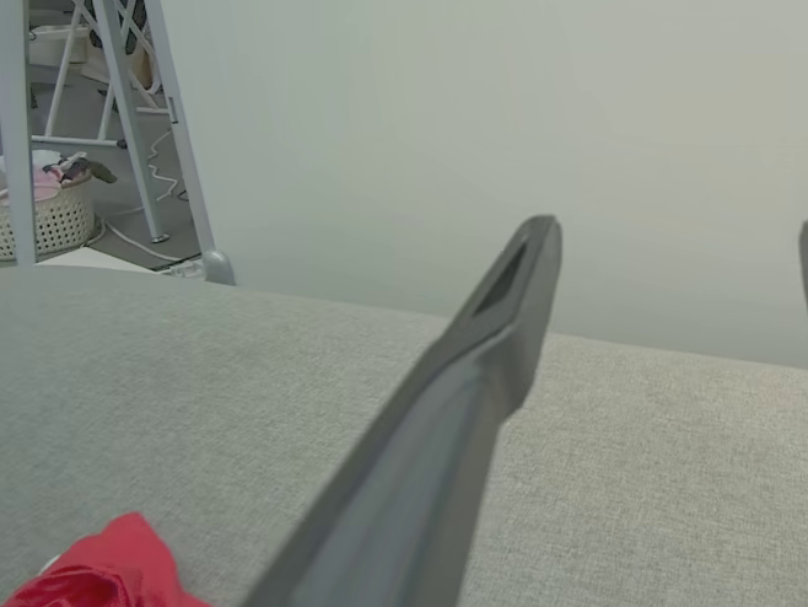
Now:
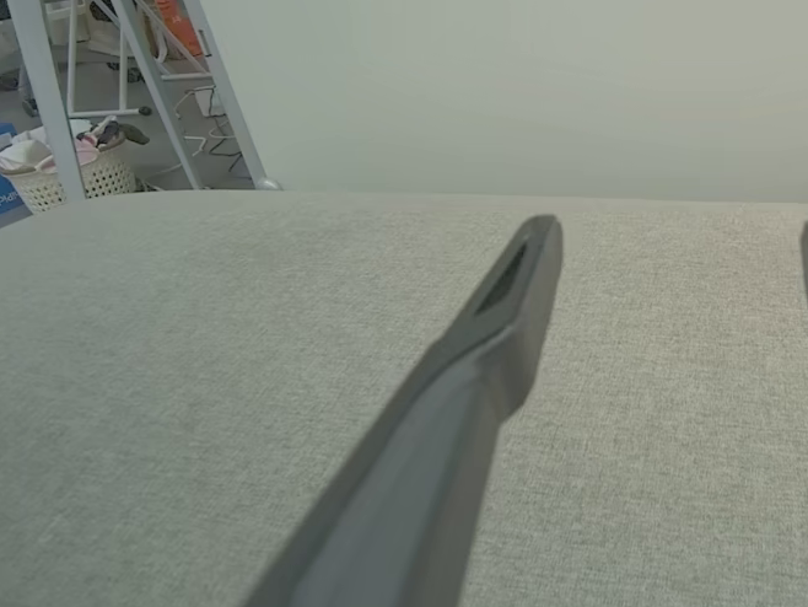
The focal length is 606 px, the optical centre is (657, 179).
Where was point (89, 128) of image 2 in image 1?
[57, 161]
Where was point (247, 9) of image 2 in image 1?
[221, 82]
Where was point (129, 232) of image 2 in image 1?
[38, 322]
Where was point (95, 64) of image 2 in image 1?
[84, 88]
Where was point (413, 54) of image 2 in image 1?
[380, 148]
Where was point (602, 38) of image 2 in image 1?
[570, 156]
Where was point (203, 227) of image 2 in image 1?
[114, 327]
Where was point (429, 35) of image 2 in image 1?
[398, 131]
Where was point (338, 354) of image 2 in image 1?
[208, 523]
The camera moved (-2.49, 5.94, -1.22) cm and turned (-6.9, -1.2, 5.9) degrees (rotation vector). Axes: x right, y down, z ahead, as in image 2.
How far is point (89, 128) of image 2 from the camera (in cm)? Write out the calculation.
In image 1: (57, 161)
Lens distortion: too large to triangulate
Estimated depth: about 140.3 cm
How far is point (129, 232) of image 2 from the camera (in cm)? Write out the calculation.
In image 1: (38, 322)
Lens distortion: too large to triangulate
Estimated depth: about 47.3 cm
